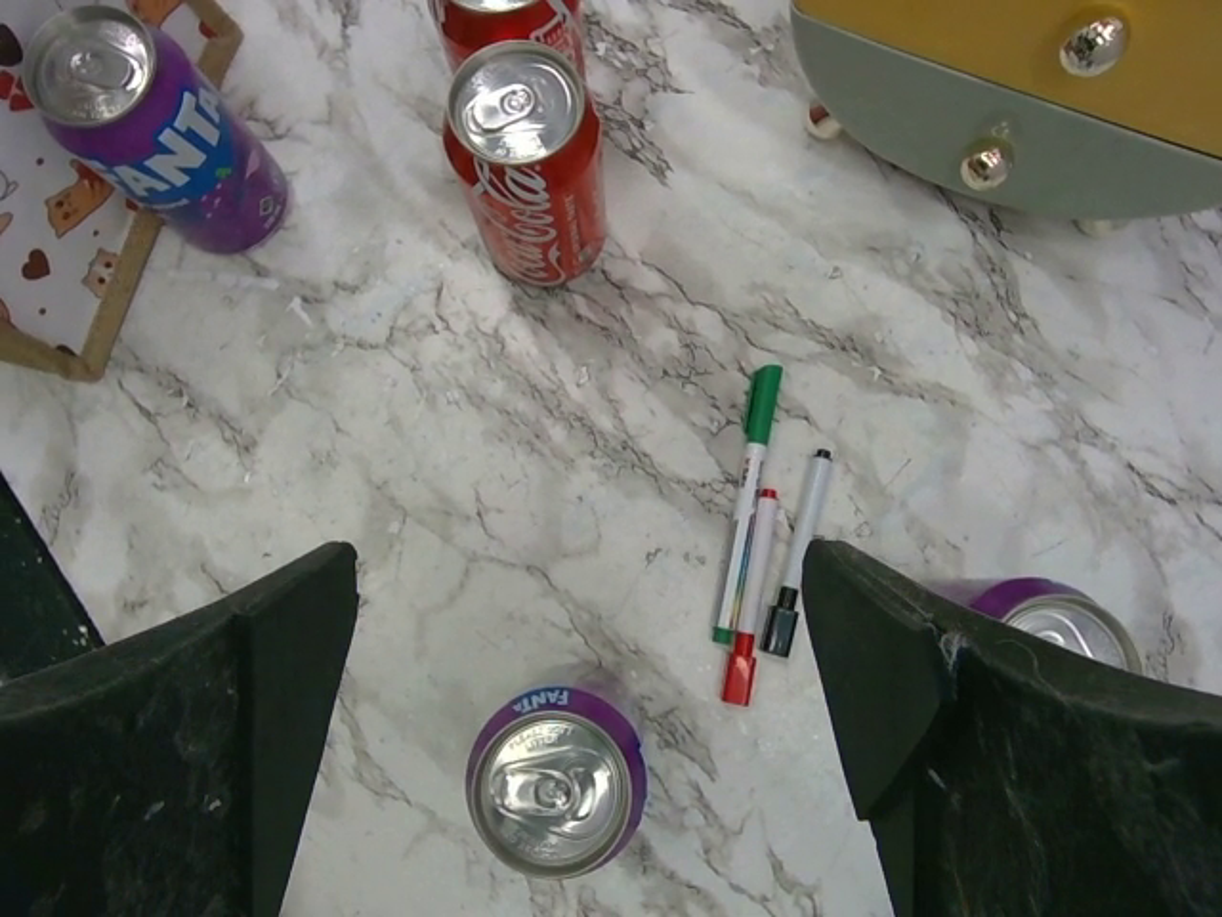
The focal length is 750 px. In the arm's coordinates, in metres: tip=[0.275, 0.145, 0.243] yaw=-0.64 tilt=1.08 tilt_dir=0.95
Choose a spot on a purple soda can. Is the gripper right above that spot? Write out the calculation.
Purple soda can: at (117, 90)
Spot straight below the gripper: (605, 588)
Error right in the picture ≈ -0.194 m
Error up in the picture ≈ 0.195 m
Picture right, in the arm's axes = (cos(yaw), sin(yaw)) = (cos(-0.64), sin(-0.64)) = (0.802, -0.597)
Picture up, in the arm's axes = (-sin(yaw), cos(yaw)) = (0.597, 0.802)
Move = error right * picture right + error up * picture up = -0.194 * (0.802, -0.597) + 0.195 * (0.597, 0.802) = (-0.039, 0.272) m
Target = tip + move = (0.275, 0.145) + (-0.039, 0.272) = (0.236, 0.417) m
Distance to move = sqrt((-0.039)^2 + 0.272^2) = 0.275 m
Lined up (within 0.02 m)? 0.275 >= 0.02, so no
